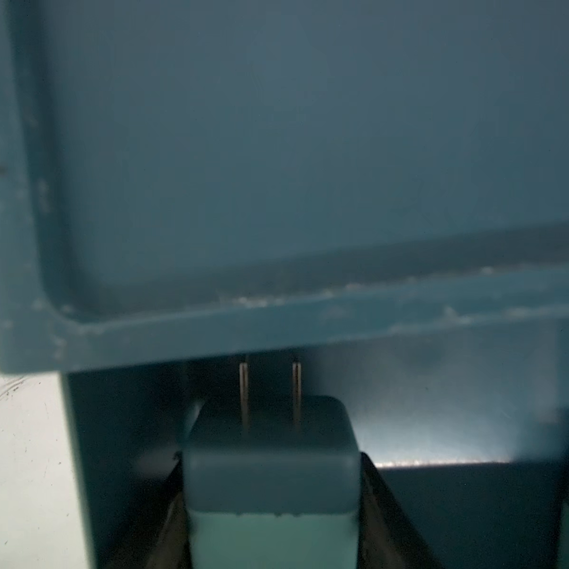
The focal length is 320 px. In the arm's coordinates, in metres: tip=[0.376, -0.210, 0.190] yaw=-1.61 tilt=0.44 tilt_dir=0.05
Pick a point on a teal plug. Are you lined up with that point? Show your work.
Teal plug: pixel (268, 443)
Spot straight below the gripper: (263, 465)
Gap right in the image ~ 0.002 m
Gap up in the image ~ 0.019 m
Image right, in the arm's axes = (cos(yaw), sin(yaw)) = (cos(-1.61), sin(-1.61)) = (-0.039, -0.999)
Image up, in the arm's axes = (-sin(yaw), cos(yaw)) = (0.999, -0.039)
Move = gap right * image right + gap up * image up = 0.002 * (-0.039, -0.999) + 0.019 * (0.999, -0.039) = (0.019, -0.003) m
New position = tip + move = (0.376, -0.210) + (0.019, -0.003) = (0.395, -0.213) m
Distance to move = sqrt(0.019**2 + (-0.003)**2) = 0.019 m
Lined up (within 0.02 m)? 0.019 < 0.02, so yes
